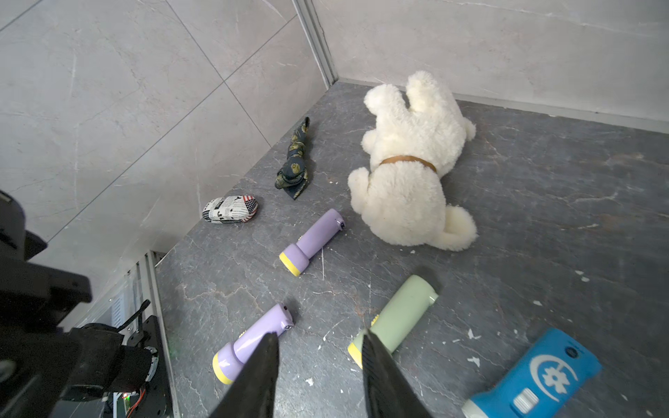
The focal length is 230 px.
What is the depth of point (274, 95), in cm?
68.3
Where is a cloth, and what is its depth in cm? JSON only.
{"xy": [293, 175], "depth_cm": 50.6}
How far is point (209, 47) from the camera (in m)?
0.549
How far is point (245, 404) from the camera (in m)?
0.063
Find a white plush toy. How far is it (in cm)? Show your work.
Pixel: (414, 144)
Edge pixels: (410, 76), (413, 245)
Span in the image = √((413 − 410)² + (245 − 76)²) = 169 px
Physical span ≈ 23.4 cm
Distance from the camera = focal length × physical span ÷ span in the image = 230 × 23.4 ÷ 169 = 31.8 cm
